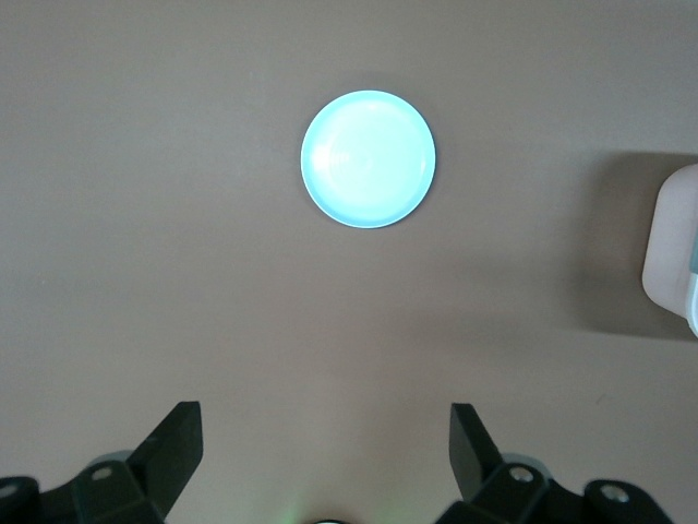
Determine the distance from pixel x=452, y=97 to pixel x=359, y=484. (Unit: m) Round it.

0.61 m

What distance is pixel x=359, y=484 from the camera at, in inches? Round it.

27 in

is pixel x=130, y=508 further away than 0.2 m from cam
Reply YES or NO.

NO

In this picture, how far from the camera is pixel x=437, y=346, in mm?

636 mm

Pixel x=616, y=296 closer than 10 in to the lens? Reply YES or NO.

NO

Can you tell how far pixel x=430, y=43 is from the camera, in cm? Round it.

57 cm

